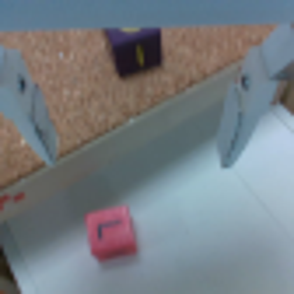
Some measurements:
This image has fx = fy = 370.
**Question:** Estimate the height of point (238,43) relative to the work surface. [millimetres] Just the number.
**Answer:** 0

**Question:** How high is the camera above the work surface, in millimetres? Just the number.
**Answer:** 215

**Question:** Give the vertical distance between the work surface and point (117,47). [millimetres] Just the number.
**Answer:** 30

